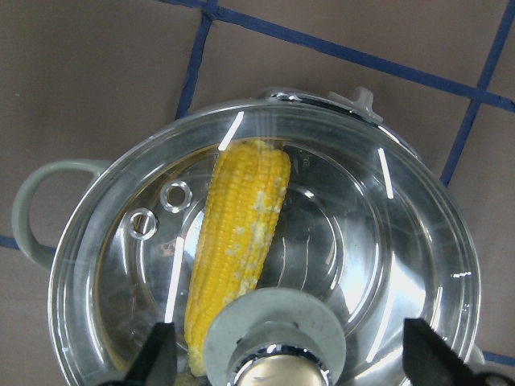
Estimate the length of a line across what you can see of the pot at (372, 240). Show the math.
Actual span ≈ 25.0 cm
Edges: (18, 242), (469, 234)
Span in pixels = √((469 − 18)² + (242 − 234)²) = 451 px
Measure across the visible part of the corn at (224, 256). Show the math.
Actual span ≈ 4.6 cm
Edges: (197, 250), (262, 266)
Span in pixels = √((262 − 197)² + (266 − 250)²) = 67 px
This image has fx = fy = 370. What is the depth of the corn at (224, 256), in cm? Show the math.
Depth = focal length × actual span ÷ span in pixels = 370 × 4.6 ÷ 67 = 25.4 cm
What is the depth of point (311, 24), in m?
0.303
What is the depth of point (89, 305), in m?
0.217
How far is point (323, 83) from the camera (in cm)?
31.3
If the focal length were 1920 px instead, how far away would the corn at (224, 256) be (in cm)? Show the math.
Depth = focal length × actual span ÷ span in pixels = 1920 × 4.6 ÷ 67 = 131.8 cm
